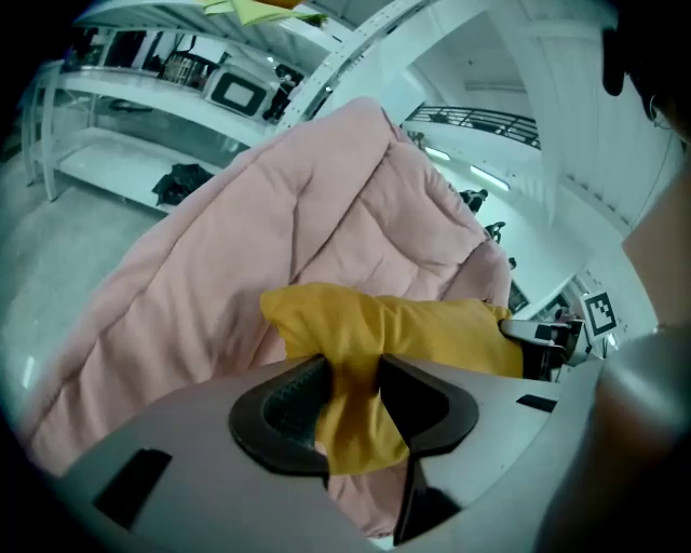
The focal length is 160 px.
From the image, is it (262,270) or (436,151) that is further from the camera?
(436,151)

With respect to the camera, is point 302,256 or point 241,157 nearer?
point 241,157

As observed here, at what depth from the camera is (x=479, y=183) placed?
285.5cm

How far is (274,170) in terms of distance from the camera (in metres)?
0.164

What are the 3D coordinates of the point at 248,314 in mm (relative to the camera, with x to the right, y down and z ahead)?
(-105, 41, 152)

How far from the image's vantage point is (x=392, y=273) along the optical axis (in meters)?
0.371

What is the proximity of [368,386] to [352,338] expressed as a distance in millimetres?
34

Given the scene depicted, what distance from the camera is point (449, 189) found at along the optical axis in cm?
32.8

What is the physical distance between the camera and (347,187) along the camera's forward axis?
267mm

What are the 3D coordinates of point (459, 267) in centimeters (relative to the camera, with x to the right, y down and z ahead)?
(30.9, -2.2, 40.9)

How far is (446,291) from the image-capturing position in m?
0.407

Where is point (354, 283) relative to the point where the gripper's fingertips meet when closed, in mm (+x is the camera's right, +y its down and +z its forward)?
(3, -35, 239)

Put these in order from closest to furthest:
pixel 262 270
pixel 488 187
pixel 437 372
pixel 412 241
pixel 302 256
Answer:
pixel 437 372, pixel 262 270, pixel 302 256, pixel 412 241, pixel 488 187

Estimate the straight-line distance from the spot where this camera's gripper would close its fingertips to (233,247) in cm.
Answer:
14.0

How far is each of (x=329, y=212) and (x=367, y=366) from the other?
0.801ft

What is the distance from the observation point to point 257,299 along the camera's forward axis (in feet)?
0.539

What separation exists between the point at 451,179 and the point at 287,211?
4787 mm

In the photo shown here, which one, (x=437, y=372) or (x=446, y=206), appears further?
(x=446, y=206)

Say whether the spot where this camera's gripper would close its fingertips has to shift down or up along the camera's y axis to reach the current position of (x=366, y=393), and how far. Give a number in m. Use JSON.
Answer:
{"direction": "down", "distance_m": 0.023}

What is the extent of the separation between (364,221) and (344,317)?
0.270 metres

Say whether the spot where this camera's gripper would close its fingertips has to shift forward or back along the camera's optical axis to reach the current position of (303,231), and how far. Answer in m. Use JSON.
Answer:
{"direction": "forward", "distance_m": 0.139}

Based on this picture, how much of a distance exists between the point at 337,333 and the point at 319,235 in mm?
215

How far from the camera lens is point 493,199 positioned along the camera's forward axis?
8.616 ft

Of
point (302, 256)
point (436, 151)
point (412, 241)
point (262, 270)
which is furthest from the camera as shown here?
point (436, 151)

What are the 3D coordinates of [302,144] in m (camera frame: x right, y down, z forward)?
(-0.063, -0.176, 0.180)

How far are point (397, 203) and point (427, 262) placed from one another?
0.547 feet

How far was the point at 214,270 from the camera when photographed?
0.112 m
